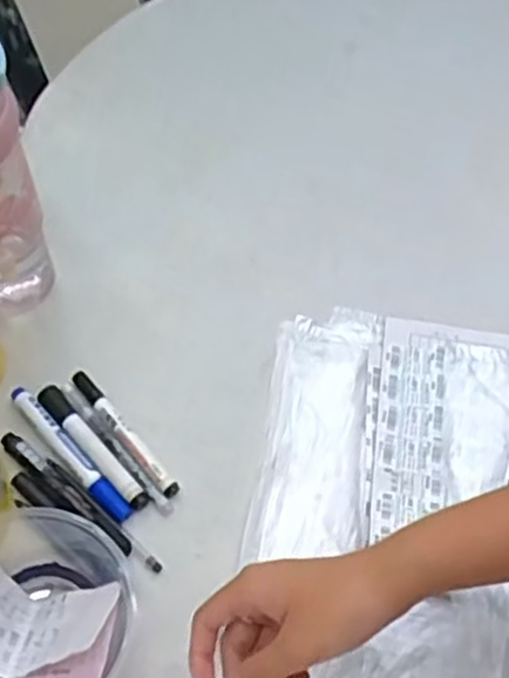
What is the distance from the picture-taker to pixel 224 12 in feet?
2.84

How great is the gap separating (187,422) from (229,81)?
0.42 m

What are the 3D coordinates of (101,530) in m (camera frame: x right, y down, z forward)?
(-0.118, 0.149, 0.614)

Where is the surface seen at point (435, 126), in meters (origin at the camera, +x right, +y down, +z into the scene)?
(0.205, -0.240, 0.895)

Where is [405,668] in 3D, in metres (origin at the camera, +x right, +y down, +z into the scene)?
(0.109, 0.239, 0.568)

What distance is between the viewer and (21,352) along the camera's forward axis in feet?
2.25

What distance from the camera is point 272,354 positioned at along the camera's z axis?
2.318 feet

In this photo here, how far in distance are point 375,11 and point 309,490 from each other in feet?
1.92

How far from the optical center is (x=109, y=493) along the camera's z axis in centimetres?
62.9

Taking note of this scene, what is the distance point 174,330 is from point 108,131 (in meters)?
0.29

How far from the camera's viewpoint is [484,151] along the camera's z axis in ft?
2.91

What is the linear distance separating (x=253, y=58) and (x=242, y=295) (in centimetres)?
30.5

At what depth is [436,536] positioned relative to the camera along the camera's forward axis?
0.45 metres

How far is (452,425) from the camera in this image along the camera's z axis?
66.6 cm

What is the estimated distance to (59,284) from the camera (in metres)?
0.74

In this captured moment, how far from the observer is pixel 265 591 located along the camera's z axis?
1.544ft

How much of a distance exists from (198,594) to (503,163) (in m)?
0.58

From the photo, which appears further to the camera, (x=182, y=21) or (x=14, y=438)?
(x=182, y=21)

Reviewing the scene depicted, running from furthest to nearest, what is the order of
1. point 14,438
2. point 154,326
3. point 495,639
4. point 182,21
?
point 182,21, point 154,326, point 14,438, point 495,639

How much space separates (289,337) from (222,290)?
84mm

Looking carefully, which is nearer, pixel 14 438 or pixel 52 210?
pixel 14 438

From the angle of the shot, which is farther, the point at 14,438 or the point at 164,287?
the point at 164,287

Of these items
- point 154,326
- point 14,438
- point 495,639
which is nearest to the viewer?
point 495,639
